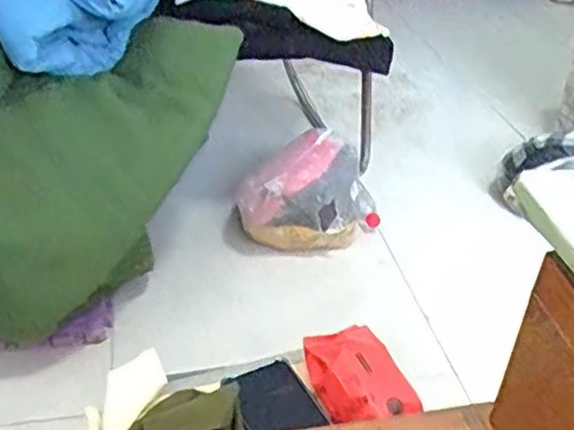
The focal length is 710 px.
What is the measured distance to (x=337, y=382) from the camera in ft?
2.34

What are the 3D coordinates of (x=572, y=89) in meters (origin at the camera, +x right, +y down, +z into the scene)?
(0.800, -0.353, 1.956)

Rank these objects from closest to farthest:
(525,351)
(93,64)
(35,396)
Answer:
(525,351) < (35,396) < (93,64)

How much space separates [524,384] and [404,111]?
2006mm

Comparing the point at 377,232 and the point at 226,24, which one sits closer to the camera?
the point at 226,24

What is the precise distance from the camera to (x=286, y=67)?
7.142 feet

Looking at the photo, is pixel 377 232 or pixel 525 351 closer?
pixel 525 351

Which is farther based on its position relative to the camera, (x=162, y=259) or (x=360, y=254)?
(x=360, y=254)

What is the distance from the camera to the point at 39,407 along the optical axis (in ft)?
3.85

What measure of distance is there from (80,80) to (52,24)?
0.16 metres

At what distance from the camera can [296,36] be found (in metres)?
1.48

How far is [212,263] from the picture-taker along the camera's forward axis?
1.47m

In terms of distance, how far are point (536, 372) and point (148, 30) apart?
1191 mm

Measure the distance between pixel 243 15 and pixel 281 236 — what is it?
18.45 inches

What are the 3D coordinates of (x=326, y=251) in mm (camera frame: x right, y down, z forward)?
(86, 79, 1550)

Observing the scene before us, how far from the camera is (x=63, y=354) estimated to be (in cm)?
124.8

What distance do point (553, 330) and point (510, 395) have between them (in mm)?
69

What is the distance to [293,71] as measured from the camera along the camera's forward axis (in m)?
2.19

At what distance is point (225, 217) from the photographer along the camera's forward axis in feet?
4.96

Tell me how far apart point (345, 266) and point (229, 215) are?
27.0 cm

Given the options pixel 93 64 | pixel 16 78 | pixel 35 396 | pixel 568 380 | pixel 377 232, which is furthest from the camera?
pixel 377 232

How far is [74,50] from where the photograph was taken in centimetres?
140.4

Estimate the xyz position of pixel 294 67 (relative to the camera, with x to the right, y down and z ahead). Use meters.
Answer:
(0.024, -0.451, 2.159)
